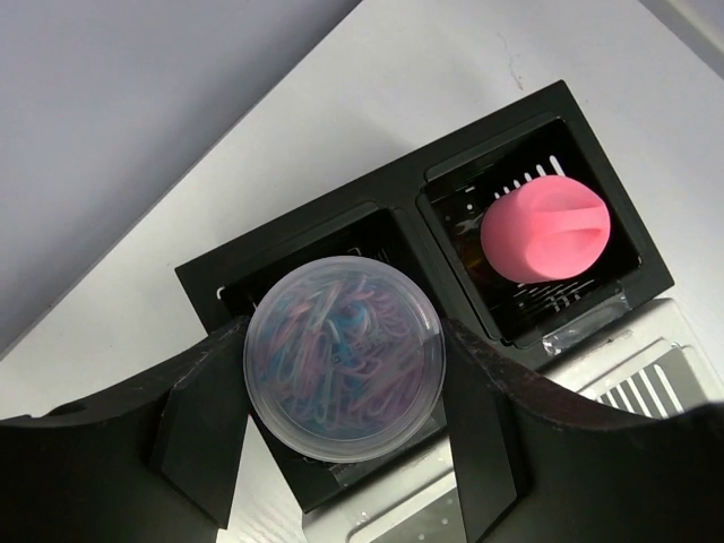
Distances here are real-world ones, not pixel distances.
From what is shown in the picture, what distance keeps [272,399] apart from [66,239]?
0.749 feet

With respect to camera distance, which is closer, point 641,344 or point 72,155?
point 641,344

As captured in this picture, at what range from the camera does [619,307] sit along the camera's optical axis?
7.62 inches

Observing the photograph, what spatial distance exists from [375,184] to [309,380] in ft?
0.30

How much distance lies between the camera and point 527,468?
0.222ft

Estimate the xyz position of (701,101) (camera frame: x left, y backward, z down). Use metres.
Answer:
(-0.280, -0.365, -0.147)

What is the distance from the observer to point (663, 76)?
363mm

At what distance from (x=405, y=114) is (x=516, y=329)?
0.20 meters

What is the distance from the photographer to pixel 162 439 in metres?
0.08

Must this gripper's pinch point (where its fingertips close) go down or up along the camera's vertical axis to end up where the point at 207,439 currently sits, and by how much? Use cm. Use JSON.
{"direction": "down", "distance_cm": 2.1}

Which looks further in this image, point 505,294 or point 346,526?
point 505,294

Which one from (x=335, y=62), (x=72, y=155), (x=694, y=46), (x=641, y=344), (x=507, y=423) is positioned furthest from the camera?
(x=694, y=46)

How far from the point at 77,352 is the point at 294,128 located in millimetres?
207

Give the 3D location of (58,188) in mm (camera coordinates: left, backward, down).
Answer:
(167, -239, -49)

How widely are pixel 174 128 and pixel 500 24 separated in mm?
260

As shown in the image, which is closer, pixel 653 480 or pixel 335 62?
pixel 653 480

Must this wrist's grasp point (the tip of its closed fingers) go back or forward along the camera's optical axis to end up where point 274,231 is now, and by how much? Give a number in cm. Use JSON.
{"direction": "forward", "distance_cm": 2.6}

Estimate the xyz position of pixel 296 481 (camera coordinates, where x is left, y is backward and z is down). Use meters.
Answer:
(0.026, -0.167, 0.077)

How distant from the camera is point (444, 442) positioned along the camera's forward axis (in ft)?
0.58

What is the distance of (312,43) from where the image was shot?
0.35 meters

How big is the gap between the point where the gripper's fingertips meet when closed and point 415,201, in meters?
0.07

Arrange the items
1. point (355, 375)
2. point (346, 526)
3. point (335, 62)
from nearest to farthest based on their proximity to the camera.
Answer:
point (355, 375), point (346, 526), point (335, 62)

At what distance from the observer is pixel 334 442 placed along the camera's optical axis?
0.12m

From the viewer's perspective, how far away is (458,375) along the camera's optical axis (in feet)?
0.38

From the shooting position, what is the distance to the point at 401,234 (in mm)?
183

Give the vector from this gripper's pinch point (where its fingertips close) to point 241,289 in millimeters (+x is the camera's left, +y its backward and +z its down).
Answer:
(43, -26, -12)

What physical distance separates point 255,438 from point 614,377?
0.704 feet
